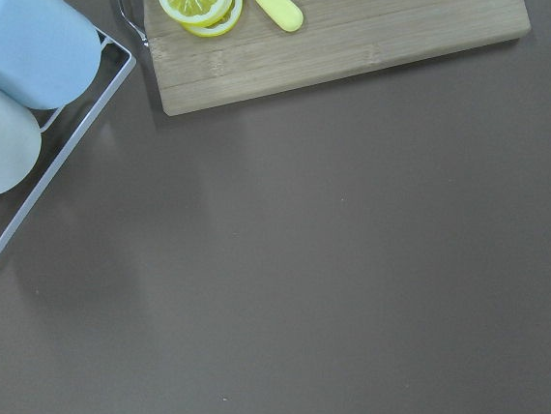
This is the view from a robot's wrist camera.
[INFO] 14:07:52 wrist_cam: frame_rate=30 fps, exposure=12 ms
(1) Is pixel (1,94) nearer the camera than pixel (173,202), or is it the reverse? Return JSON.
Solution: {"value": "pixel (1,94)"}
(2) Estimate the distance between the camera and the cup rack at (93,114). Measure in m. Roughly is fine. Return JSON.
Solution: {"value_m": 0.39}
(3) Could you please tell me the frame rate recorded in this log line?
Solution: The recorded frame rate is 30 fps.
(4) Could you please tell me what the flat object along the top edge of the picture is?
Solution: It is a wooden cutting board.
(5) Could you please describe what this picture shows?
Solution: A dark grey surface holds a wooden cutting board with lemon slices and a yellow-green handle at the top, and a metal rack with a light blue cup and a white cup at the left.
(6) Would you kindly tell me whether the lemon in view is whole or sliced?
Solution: It is sliced.
